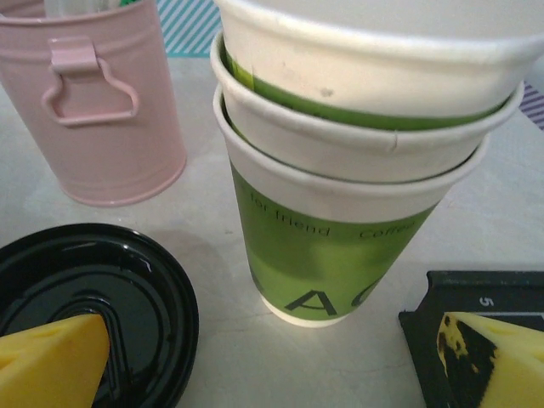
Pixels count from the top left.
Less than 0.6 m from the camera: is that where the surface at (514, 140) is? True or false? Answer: true
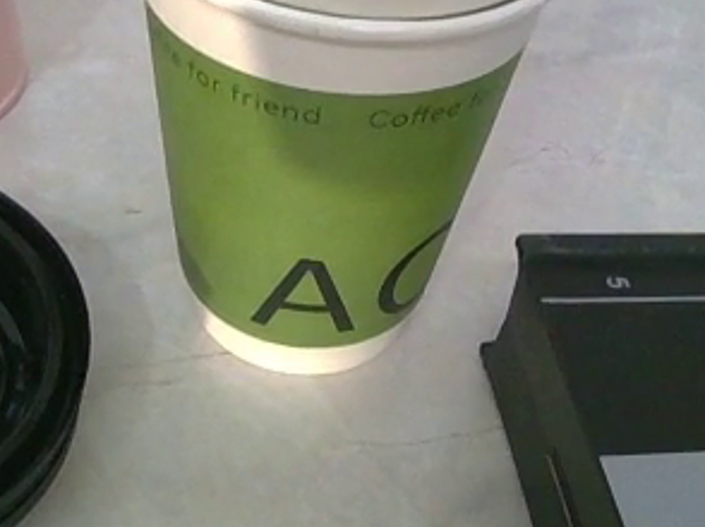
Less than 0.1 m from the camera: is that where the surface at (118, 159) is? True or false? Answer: false
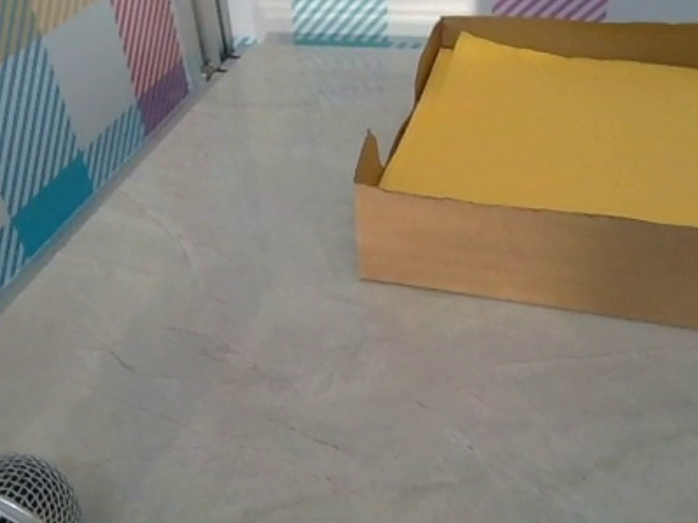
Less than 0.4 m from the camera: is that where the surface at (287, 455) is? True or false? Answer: true
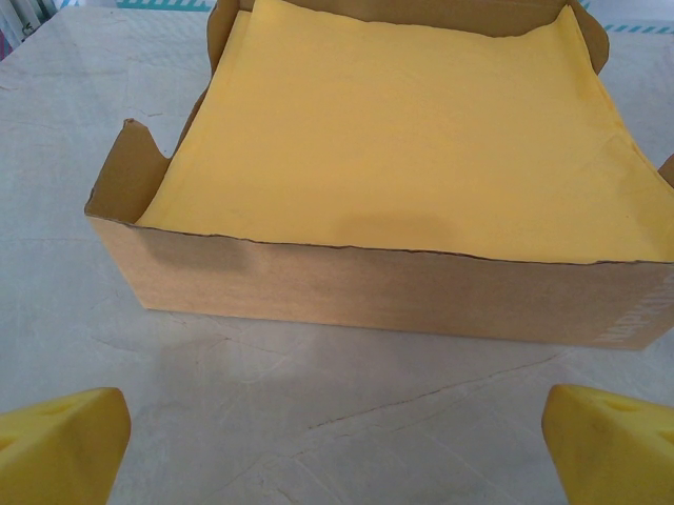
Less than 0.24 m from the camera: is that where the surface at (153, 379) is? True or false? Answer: true
